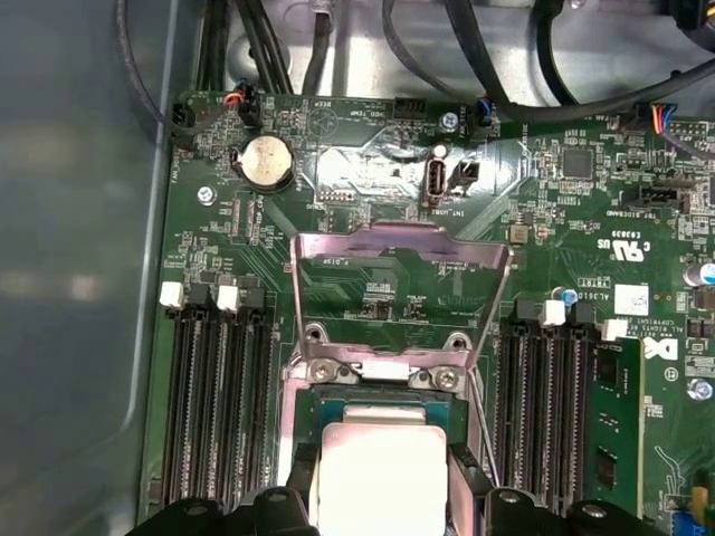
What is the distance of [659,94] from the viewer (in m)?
0.165

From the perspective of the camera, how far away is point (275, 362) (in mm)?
169

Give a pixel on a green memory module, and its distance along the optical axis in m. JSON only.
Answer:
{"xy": [616, 415], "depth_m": 0.146}

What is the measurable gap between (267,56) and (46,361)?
5.81 inches

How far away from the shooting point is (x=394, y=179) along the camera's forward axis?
0.576 feet

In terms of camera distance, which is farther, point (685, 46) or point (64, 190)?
point (685, 46)

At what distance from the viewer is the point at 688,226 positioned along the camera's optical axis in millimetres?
172

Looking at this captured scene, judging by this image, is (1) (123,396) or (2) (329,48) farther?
(2) (329,48)

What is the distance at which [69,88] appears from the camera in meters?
0.119

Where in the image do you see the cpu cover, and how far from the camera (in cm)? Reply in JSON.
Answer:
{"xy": [397, 285], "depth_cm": 17.2}

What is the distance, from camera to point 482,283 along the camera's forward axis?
0.172m

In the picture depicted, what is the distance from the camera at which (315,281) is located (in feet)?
0.567

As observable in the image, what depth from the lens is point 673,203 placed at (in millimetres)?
167

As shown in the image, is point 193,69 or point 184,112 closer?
point 184,112

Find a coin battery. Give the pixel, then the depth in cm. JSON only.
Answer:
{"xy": [266, 162], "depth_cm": 17.1}

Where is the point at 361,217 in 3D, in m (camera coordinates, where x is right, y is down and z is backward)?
(0.001, -0.022, -0.175)

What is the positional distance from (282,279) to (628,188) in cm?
14.2

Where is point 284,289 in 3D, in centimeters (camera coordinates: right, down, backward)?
(-2.9, 0.6, -17.3)

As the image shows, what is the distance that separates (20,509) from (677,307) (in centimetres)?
22.4

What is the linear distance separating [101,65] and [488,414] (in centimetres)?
17.5
